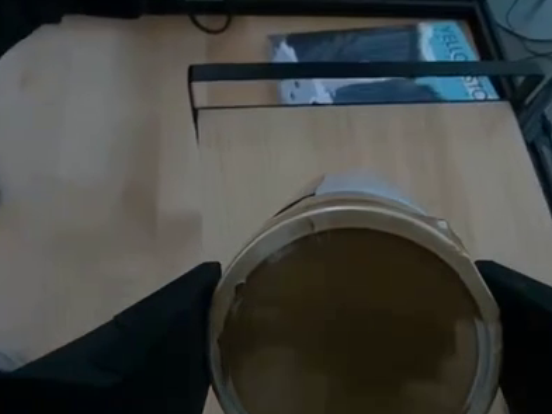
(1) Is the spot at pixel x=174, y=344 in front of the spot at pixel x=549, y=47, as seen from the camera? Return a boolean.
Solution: True
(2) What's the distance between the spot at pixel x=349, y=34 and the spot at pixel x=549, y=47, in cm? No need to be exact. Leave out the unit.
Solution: 150
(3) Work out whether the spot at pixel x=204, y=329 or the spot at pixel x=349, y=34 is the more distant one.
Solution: spot at pixel x=349, y=34
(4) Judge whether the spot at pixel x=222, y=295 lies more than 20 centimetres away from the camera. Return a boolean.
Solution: False
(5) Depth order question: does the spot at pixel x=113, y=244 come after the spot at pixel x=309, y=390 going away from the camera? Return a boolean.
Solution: True
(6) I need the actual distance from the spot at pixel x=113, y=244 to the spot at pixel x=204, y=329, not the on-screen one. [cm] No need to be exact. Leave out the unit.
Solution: 32
